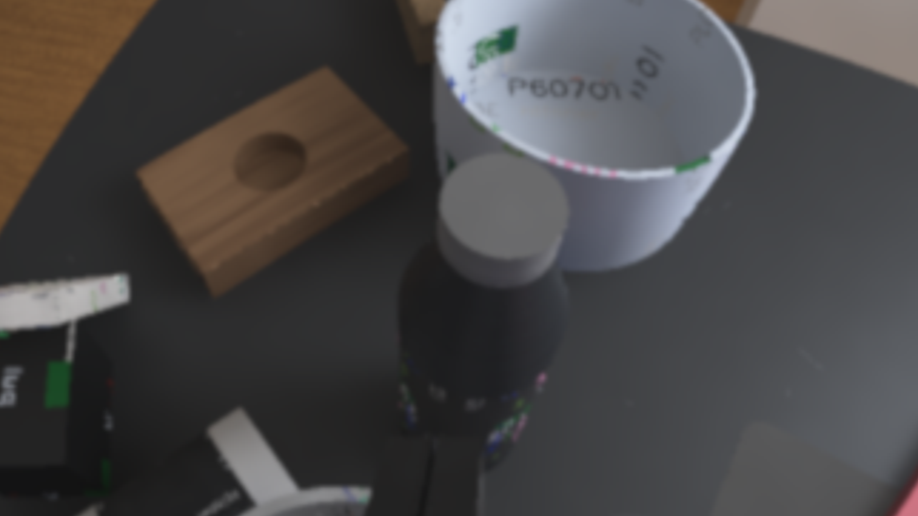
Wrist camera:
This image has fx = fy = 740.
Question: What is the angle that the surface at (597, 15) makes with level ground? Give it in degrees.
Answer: 87°

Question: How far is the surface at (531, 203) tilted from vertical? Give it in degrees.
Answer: 90°

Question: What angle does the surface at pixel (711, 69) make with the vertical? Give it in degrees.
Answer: 2°

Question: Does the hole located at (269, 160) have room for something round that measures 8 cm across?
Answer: no

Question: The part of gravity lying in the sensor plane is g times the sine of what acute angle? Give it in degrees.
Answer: 32°

